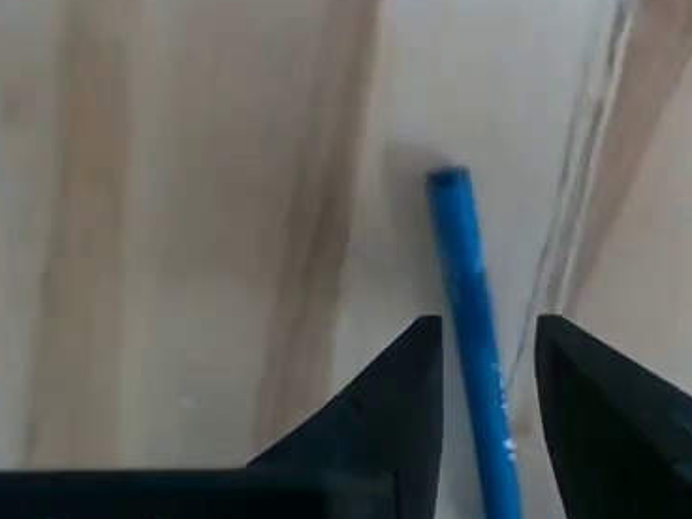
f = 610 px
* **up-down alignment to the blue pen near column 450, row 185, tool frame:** up by 1.0 inches
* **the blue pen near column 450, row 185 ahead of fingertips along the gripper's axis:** 0.6 inches
